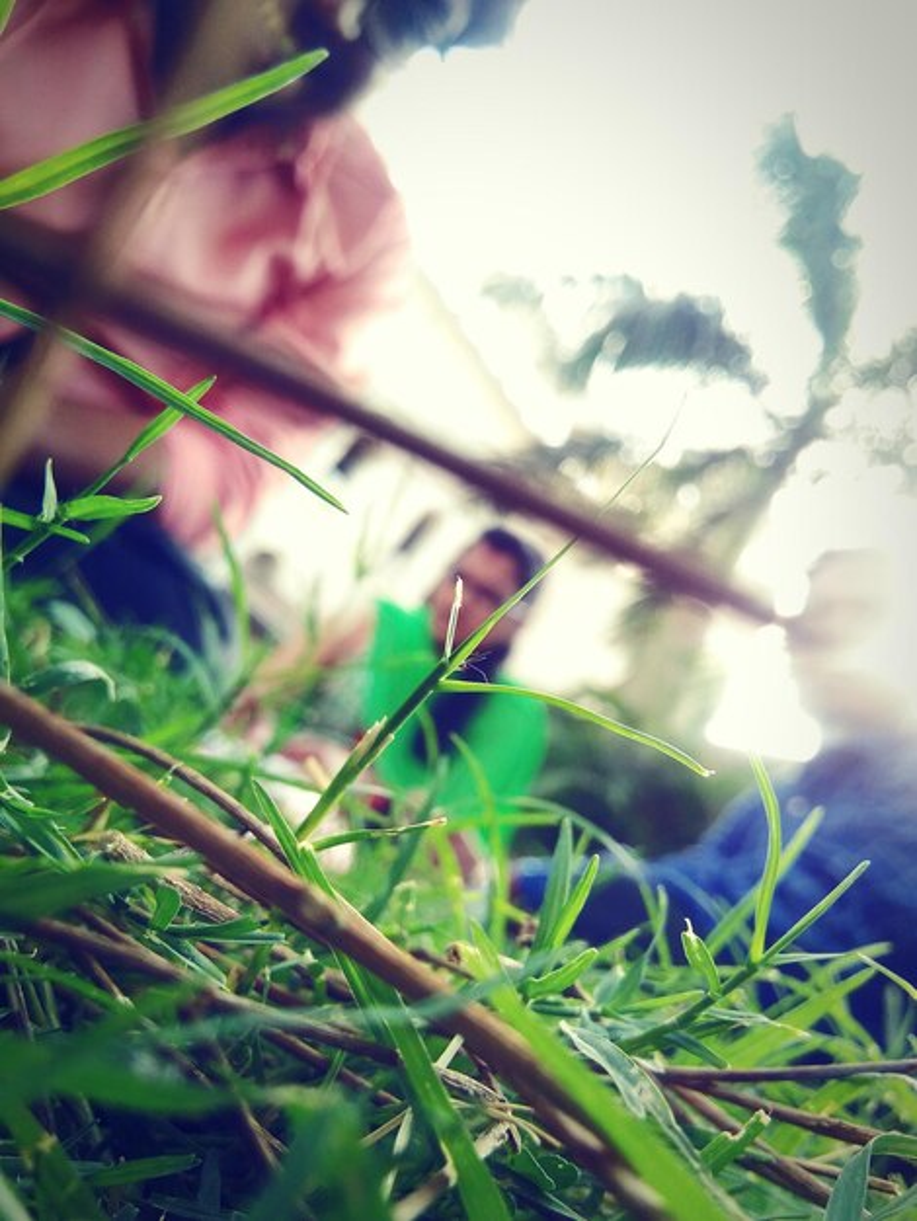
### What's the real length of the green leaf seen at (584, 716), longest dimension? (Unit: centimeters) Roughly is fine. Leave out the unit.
5

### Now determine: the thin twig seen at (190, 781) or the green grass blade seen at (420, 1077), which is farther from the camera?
thin twig

